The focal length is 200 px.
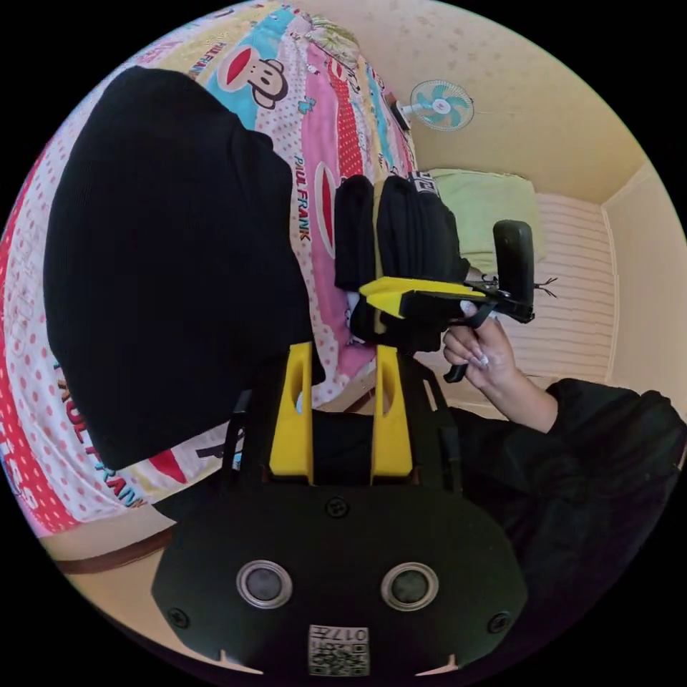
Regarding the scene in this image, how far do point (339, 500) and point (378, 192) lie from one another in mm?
405

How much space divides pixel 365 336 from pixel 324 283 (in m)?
0.12

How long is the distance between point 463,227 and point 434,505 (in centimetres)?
206.6

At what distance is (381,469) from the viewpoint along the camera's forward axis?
0.06 meters

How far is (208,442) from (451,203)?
2.17m

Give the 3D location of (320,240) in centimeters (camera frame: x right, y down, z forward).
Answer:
(-4.3, -18.8, 31.3)

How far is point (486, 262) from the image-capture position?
1519 millimetres

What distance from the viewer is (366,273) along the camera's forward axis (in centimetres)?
33.5

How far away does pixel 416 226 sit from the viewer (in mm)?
276

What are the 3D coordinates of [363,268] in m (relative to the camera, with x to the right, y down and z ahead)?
(0.031, -0.145, 0.334)

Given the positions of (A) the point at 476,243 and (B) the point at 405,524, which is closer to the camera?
(B) the point at 405,524

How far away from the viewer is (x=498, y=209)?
1.23 m

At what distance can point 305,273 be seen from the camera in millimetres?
293

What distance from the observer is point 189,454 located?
0.14 m

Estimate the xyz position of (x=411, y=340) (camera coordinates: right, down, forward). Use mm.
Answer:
(123, -21, 365)

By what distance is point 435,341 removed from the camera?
42.9 cm

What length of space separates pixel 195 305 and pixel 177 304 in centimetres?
1.6

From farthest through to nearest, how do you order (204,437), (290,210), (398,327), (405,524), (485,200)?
(485,200), (398,327), (290,210), (204,437), (405,524)

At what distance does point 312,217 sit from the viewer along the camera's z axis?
0.29 m

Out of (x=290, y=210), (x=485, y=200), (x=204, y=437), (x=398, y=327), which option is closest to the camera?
(x=204, y=437)

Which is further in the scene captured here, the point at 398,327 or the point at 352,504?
the point at 398,327

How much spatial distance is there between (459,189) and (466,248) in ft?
1.93
